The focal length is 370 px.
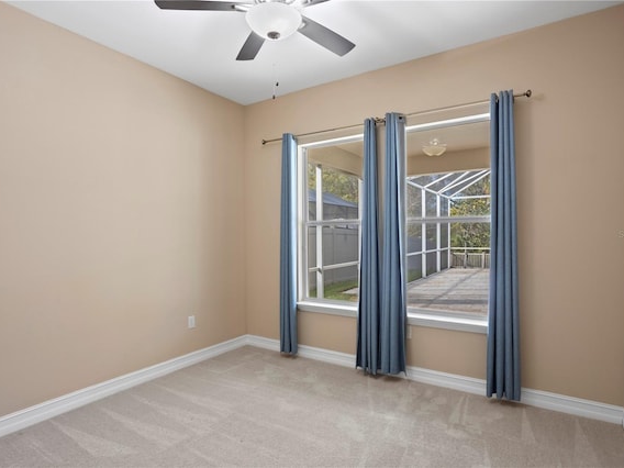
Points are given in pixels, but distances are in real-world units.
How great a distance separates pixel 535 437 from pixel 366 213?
207cm

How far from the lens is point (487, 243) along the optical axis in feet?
10.5

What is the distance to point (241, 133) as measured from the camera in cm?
446

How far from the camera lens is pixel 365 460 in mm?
2152

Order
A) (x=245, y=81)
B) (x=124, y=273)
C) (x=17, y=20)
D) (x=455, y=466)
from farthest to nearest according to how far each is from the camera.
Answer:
(x=245, y=81) > (x=124, y=273) > (x=17, y=20) > (x=455, y=466)

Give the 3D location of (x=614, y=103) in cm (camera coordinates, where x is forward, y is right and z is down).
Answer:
(259, 210, -90)

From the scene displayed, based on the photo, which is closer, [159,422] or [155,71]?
[159,422]

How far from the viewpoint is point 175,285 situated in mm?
3659

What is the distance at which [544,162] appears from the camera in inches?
111

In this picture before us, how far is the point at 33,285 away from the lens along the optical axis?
260 centimetres

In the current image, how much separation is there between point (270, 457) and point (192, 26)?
302 centimetres

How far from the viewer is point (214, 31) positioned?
2.83 metres

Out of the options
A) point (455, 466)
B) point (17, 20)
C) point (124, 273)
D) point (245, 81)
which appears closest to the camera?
point (455, 466)

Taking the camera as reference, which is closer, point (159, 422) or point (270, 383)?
point (159, 422)

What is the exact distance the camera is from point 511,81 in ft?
9.65

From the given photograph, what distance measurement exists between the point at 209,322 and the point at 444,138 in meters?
3.03

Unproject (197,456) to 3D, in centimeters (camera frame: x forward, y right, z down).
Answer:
(220, -69, 133)

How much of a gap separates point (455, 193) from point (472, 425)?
6.07ft

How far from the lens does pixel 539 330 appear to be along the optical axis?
9.28ft

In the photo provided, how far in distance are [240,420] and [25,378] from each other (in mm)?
1523

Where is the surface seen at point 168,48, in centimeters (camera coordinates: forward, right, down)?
(310, -121, -156)

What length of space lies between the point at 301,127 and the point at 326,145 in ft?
1.10

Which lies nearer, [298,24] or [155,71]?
[298,24]
